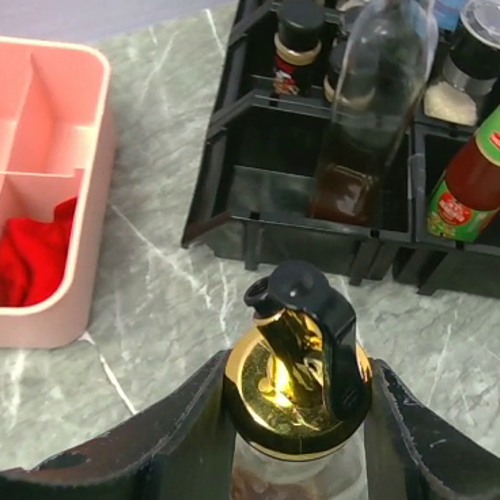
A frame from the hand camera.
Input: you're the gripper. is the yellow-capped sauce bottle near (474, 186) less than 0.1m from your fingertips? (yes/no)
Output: no
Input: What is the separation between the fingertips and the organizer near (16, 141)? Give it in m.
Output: 0.363
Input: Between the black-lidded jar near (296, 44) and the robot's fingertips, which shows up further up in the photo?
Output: the black-lidded jar near (296, 44)
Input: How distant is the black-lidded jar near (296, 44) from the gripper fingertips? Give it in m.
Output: 0.389
